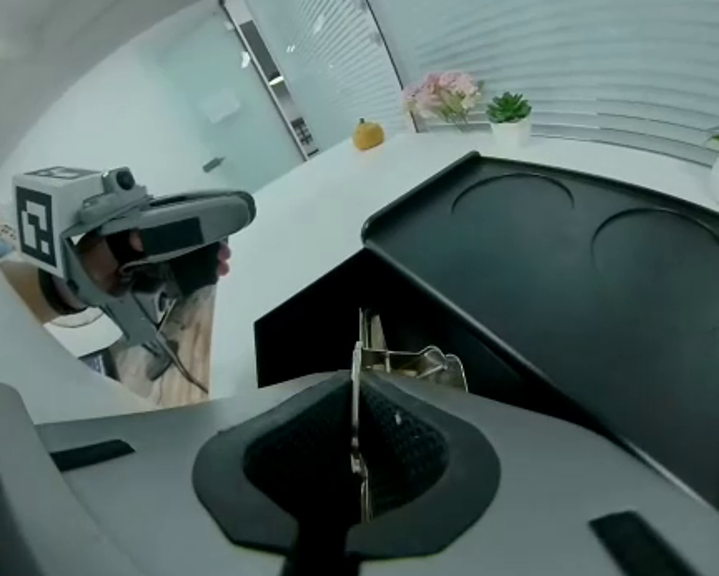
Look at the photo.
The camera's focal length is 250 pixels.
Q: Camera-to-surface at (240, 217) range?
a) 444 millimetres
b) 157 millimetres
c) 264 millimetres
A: b)
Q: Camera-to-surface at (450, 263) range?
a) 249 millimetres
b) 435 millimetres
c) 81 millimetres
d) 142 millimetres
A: d)
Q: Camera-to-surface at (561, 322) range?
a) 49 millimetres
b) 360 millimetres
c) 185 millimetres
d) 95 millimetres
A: d)
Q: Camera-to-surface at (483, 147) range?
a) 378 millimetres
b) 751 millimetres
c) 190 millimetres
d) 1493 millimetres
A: a)
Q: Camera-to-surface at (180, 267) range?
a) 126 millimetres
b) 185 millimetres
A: b)
